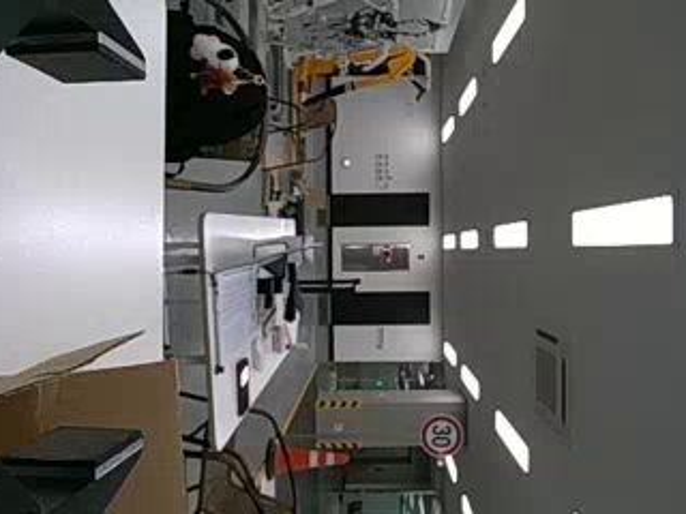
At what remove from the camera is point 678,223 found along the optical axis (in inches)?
92.98

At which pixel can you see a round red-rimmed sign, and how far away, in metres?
[442, 437], 4.802 metres

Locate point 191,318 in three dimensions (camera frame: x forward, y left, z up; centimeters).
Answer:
(292.0, 92.6, -37.6)

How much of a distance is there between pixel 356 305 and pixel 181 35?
30.480 ft

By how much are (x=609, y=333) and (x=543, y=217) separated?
153.6 centimetres

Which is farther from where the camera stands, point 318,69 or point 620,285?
point 318,69

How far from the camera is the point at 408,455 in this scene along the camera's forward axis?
10.453m

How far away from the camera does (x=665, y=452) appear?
8.214 ft

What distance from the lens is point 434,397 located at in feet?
26.511

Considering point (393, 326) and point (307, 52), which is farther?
point (393, 326)

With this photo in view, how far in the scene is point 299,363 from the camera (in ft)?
23.733

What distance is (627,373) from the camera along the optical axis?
113.68 inches

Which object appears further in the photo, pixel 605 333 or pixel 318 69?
pixel 318 69

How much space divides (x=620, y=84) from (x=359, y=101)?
298.20 inches

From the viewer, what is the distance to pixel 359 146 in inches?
396.72

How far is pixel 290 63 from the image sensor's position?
18.635 feet

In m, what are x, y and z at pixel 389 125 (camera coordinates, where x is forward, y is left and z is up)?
(9.986, -1.008, 2.862)

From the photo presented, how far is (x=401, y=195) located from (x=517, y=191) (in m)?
5.022
